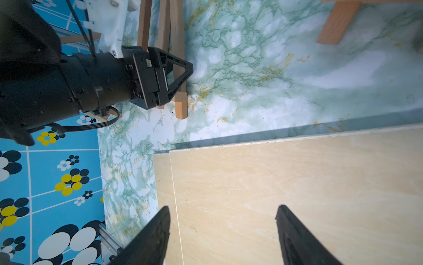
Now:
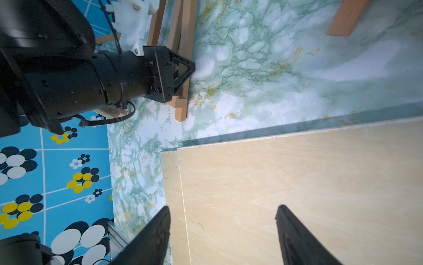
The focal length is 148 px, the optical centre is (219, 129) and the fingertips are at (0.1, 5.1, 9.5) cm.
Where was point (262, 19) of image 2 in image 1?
[254, 23]
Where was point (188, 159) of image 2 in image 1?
[180, 162]
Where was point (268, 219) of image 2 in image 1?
[259, 223]
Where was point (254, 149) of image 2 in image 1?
[246, 154]
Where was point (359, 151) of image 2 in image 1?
[346, 158]
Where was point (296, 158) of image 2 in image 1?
[287, 163]
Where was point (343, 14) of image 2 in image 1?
[332, 23]
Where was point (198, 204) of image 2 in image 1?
[191, 207]
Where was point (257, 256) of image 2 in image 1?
[248, 259]
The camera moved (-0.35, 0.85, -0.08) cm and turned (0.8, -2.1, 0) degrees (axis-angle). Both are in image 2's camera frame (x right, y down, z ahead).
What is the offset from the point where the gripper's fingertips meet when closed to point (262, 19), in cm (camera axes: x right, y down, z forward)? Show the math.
Match in image 1: (254, 23)
Lens distortion: small
With the camera's turn undone = (254, 23) rotated by (-0.8, 2.1, 0) degrees = (259, 25)
Shift in y = 25 - 19 = 6 px, too small to triangulate
Estimated depth ≈ 20.0 cm
Right of the camera ≈ 5.7 cm
Down from the camera ≈ -13.9 cm
From the fingertips = (right, down, depth) - fingertips = (5.7, -13.9, 20.0) - (0.1, 5.1, 9.5) = (5.6, -19.0, 10.5) cm
Between the fingers? no
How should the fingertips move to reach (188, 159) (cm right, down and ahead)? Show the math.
Match in image 1: (180, 162)
Lens distortion: small
With the camera's turn undone = (180, 162) rotated by (-0.8, 2.1, 0) degrees = (186, 164)
Shift in y = 164 - 159 = 5 px, too small to triangulate
Estimated depth ≈ 28.2 cm
Right of the camera ≈ -6.0 cm
Down from the camera ≈ 5.2 cm
From the fingertips = (right, down, depth) - fingertips = (-6.0, 5.2, 28.2) - (0.1, 5.1, 9.5) = (-6.1, 0.1, 18.7) cm
Between the fingers? no
